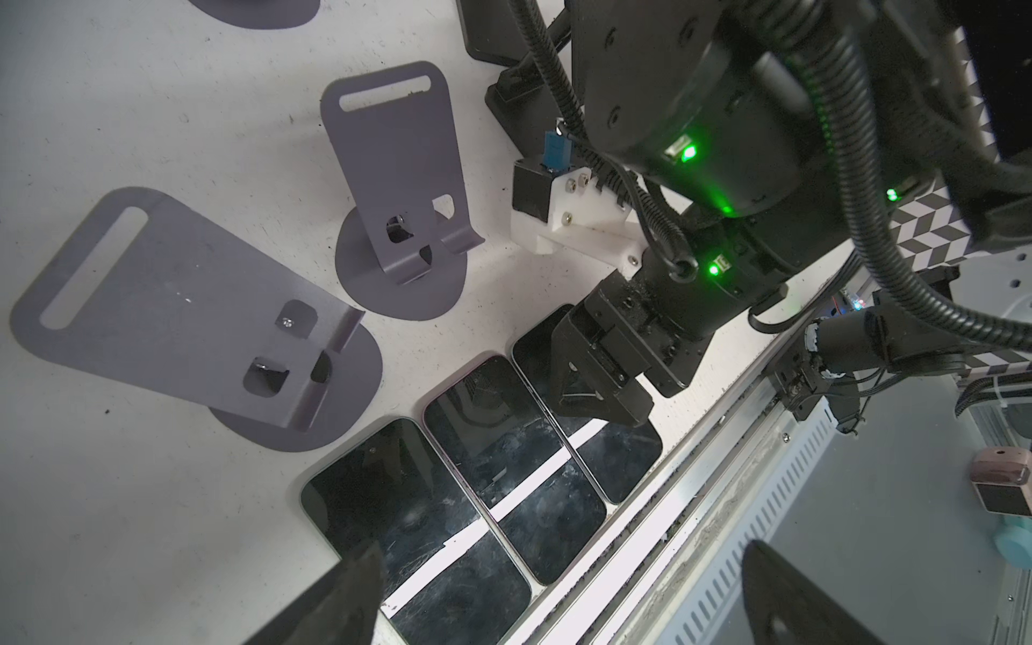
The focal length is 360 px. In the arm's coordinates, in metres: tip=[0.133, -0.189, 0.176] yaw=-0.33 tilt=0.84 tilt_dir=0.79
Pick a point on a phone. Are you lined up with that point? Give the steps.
Phone: at (489, 424)
Spot straight below the gripper: (442, 490)
Gap right in the image ≈ 0.031 m
Gap up in the image ≈ 0.040 m
Image right, in the arm's axes = (cos(yaw), sin(yaw)) = (cos(-0.33), sin(-0.33)) = (0.946, -0.324)
Image up, in the arm's axes = (-sin(yaw), cos(yaw)) = (0.324, 0.946)
Move = gap right × image right + gap up × image up = 0.031 × (0.946, -0.324) + 0.040 × (0.324, 0.946) = (0.042, 0.028) m
Goal = tip + move = (0.133, -0.189) + (0.042, 0.028) = (0.175, -0.161) m
Distance to move = √(0.042² + 0.028²) = 0.050 m
Lined up (within 0.02 m)? 0.050 ≥ 0.02, so no
